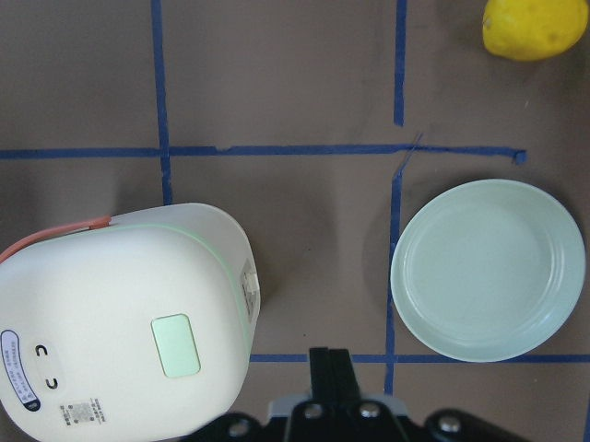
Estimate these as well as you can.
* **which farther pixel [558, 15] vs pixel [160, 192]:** pixel [160, 192]
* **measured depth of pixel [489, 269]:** 446 millimeters
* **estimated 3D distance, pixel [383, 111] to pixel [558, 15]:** 165 millimeters
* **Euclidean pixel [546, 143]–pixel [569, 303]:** 168 millimeters
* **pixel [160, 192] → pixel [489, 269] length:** 355 millimeters
